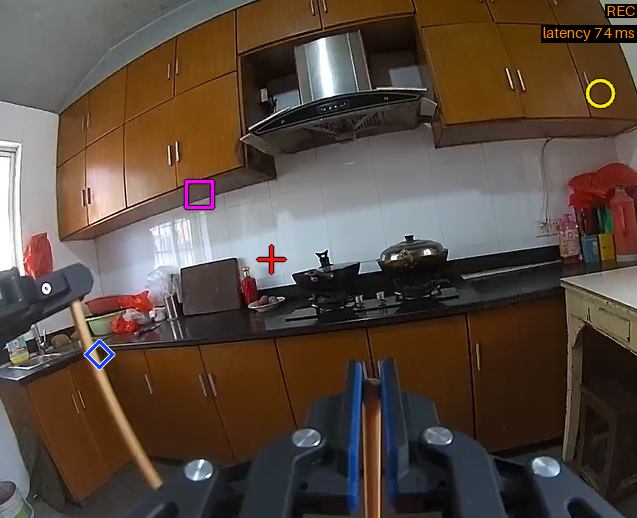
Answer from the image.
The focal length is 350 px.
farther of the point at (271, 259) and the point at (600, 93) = The point at (271, 259)
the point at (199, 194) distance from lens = 1.91 metres
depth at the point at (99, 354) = 1.65 metres
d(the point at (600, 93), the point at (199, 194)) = 2.19 metres
